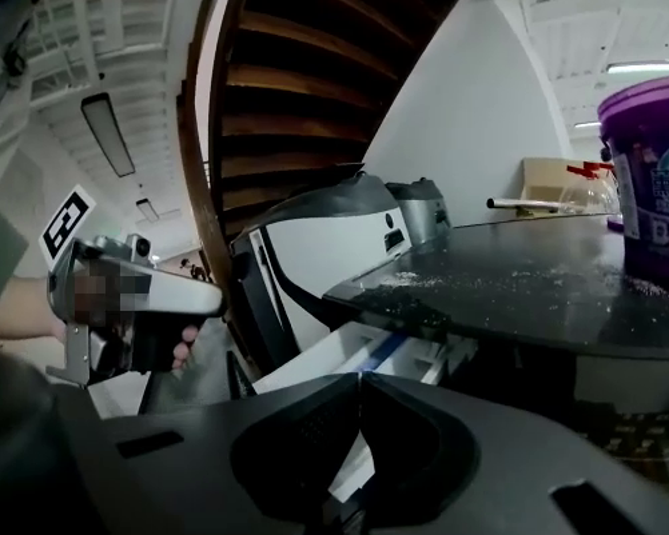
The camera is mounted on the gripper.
From where this photo was taken, how far away is the surface at (484,203), in cm? No need to be exact. About 116 cm from the camera.
What depth would a depth sensor at the camera report for the surface at (319,271), in cm? No need to be exact. Approximately 56 cm.
camera-to-surface at (417,160) minus camera-to-surface at (492,180), in cm? No need to be exact. Something like 32 cm.
Can you tell me whether the surface at (235,122) or the surface at (485,243) is closer to the camera? That's the surface at (485,243).
How far is it from the surface at (492,180) over to the surface at (485,243), in cm? No need to be exact. About 121 cm apart.
Give me the depth of the surface at (229,163). (in cm) No need to be exact. 118 cm or so.
Could you tell me how far apart the surface at (417,160) and the surface at (235,122) really are, in cm? No need to be exact. Best guess: 127 cm.
Roughly how far is the surface at (319,271) from the surface at (229,163) in the actual scene, in cm? No need to be exact. About 113 cm apart.
